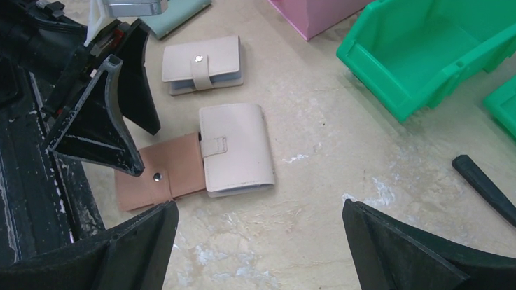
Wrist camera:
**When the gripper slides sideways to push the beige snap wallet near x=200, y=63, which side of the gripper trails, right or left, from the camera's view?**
Right.

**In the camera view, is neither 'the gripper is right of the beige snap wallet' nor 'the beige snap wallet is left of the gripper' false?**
Yes.

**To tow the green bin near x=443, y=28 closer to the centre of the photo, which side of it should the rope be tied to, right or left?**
Left.

